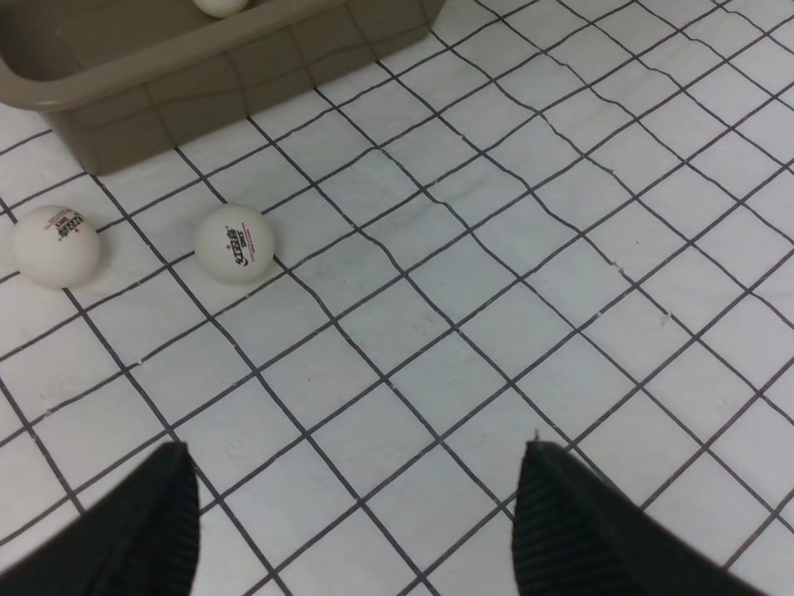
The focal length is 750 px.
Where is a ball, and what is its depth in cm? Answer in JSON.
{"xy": [54, 238], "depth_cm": 34.9}
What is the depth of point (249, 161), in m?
0.431
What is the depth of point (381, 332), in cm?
37.7
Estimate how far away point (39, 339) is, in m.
0.361
